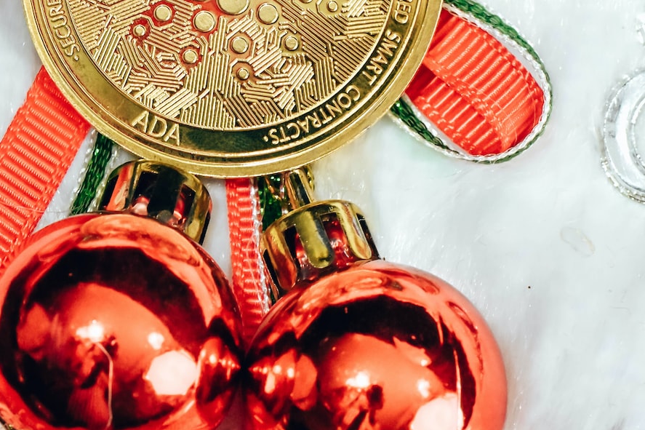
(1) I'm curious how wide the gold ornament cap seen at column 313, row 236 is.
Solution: 1.0 cm
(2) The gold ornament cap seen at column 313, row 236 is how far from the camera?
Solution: 12.1 cm
